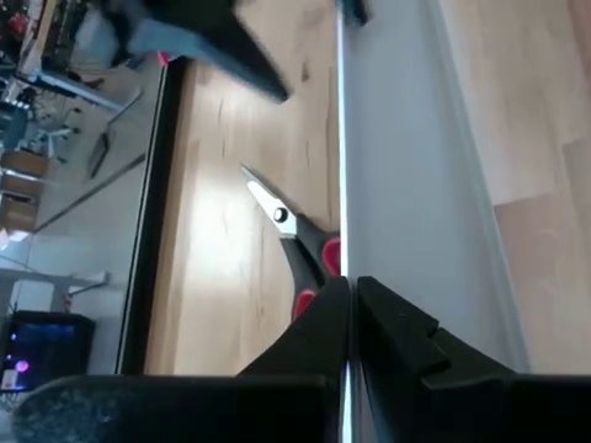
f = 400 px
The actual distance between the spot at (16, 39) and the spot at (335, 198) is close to 449 centimeters.
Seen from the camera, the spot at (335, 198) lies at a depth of 26 centimeters.
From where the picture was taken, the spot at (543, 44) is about 18 centimeters away.
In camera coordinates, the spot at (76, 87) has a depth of 372 centimeters.
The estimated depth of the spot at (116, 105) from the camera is 387 centimeters.
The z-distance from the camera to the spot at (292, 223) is 27 centimeters.
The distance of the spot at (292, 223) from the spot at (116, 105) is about 412 centimeters.
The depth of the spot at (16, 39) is 365 centimeters.
